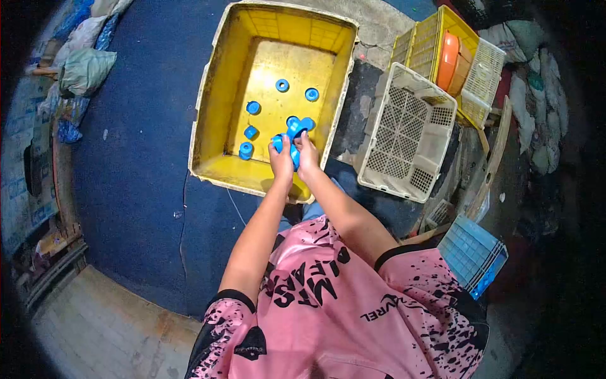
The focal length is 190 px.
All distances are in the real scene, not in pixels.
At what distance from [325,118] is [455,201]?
69.07 inches

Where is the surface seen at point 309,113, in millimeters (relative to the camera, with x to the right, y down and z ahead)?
(53, -329, 780)

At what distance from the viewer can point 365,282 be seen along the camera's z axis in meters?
0.247

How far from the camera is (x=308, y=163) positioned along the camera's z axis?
1.637 feet

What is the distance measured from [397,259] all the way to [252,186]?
0.475 meters

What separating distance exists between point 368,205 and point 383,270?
48.68 inches

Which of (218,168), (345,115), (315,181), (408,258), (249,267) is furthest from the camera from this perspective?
(345,115)

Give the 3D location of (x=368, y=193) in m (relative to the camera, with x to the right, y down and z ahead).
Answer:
(0.532, 0.019, 1.363)

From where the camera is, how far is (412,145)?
2.531 feet

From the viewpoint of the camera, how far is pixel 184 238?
1.507m

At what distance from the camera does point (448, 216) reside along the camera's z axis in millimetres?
1338

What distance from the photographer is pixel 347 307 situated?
0.697 ft

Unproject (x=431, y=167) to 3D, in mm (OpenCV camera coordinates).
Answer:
(588, -101, 690)

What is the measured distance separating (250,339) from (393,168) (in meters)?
0.859

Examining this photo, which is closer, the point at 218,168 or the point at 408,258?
the point at 408,258

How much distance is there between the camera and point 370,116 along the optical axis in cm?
73.1

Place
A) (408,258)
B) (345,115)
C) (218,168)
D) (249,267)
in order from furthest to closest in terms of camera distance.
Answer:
1. (345,115)
2. (218,168)
3. (249,267)
4. (408,258)

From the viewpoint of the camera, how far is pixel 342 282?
0.280 metres

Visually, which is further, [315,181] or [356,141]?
[356,141]

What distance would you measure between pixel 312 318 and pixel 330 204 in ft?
0.920

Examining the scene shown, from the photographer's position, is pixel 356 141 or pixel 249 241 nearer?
pixel 249 241

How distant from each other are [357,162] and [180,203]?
1339mm

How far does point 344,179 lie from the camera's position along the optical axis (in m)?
1.357
